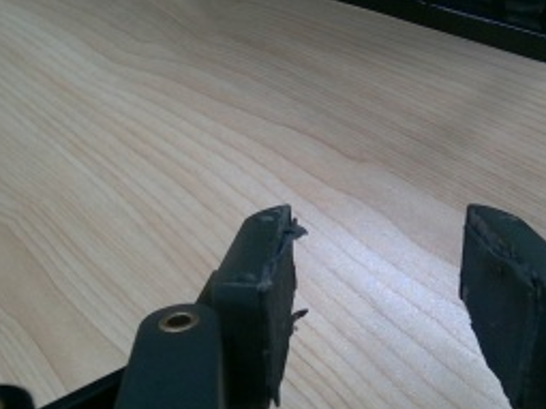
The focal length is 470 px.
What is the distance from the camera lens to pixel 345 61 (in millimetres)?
221

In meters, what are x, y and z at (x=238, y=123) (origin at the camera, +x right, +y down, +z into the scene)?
(-0.015, -0.038, 0.223)

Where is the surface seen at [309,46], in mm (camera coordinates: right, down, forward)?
(19, -79, 234)

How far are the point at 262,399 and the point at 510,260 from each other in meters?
0.048

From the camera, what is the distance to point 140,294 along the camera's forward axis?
0.192 meters

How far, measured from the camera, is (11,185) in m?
0.253

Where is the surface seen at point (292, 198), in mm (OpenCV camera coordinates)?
(8, -3, 191)

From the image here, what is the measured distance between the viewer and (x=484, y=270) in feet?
0.276

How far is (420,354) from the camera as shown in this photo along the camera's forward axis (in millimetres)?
143

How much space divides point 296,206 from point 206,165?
0.051 m

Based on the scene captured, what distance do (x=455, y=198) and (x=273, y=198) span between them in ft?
0.239

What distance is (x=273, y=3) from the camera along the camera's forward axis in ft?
0.856

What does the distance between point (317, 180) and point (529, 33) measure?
107 millimetres

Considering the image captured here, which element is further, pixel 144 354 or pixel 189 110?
pixel 189 110

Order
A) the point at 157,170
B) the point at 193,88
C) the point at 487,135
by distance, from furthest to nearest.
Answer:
1. the point at 193,88
2. the point at 157,170
3. the point at 487,135

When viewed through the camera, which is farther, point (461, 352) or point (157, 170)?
point (157, 170)

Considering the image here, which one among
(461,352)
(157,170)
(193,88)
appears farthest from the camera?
(193,88)

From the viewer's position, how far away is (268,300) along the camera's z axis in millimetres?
75

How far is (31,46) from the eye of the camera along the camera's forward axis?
316 millimetres

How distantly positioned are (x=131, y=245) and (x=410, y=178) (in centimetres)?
12.0

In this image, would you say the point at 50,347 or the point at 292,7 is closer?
the point at 50,347

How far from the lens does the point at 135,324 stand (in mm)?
186

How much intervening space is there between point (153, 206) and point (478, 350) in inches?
5.74
